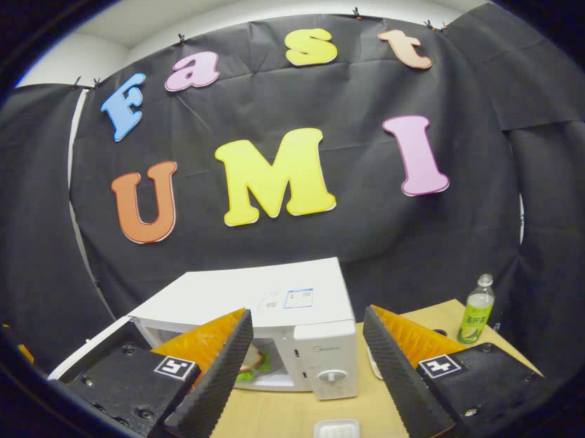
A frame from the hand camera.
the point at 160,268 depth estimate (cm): 74.4
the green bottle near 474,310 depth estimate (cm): 31.7
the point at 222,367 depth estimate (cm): 7.9
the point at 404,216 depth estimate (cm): 64.7
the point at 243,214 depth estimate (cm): 70.2
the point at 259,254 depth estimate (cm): 71.2
